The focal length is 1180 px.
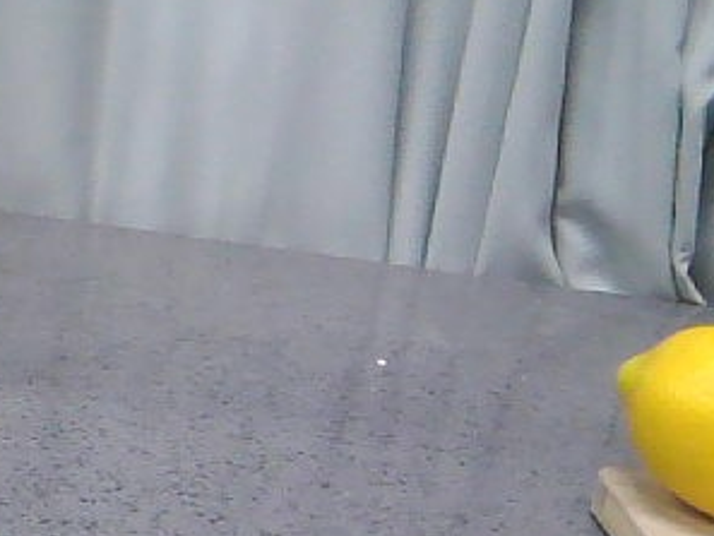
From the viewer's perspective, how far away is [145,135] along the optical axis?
2.494ft

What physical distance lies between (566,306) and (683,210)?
0.327 feet

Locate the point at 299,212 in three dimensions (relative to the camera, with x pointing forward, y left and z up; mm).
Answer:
(766, 37, 36)

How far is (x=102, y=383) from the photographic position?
497mm

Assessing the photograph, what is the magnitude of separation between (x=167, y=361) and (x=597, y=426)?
7.72 inches

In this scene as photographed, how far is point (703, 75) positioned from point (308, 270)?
258mm

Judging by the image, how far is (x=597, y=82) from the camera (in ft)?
2.48

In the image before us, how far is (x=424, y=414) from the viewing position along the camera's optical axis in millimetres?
523

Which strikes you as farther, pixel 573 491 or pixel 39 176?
pixel 39 176

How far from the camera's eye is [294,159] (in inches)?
29.75

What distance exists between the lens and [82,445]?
0.43m

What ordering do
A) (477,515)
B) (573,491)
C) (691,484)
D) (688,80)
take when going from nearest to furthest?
(691,484) < (477,515) < (573,491) < (688,80)

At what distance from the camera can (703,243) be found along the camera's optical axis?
794mm

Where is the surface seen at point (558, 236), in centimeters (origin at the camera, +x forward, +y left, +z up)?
(79.0, -13.0, 2.0)

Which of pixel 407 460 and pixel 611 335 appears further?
pixel 611 335

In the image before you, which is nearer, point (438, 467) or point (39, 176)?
point (438, 467)

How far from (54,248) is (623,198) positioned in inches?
14.02

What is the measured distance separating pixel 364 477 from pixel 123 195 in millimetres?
374

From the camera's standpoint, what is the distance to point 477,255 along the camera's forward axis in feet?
2.55

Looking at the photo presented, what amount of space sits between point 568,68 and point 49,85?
1.062 feet

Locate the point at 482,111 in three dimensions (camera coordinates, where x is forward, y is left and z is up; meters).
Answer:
(0.750, -0.076, 0.096)

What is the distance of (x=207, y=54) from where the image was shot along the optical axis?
29.48 inches

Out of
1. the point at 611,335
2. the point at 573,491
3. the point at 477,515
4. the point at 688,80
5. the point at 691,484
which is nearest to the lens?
the point at 691,484
